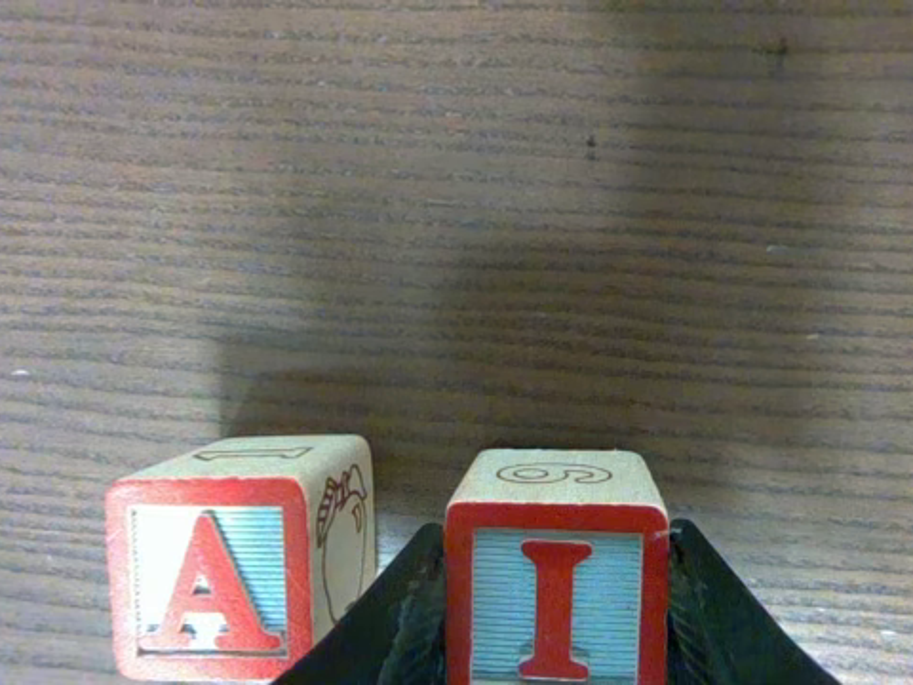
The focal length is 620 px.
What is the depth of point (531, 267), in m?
0.115
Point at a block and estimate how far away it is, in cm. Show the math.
Location: (558, 520)
Edge pixels: (447, 567), (666, 567)
Span in pixels = 666 - 447 = 219 px
Physical span: about 2.9 cm
Depth = focal length * physical span / span in pixels = 620 * 2.9 / 219 = 8.2 cm
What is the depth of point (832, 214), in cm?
11.3
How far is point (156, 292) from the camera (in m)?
0.117
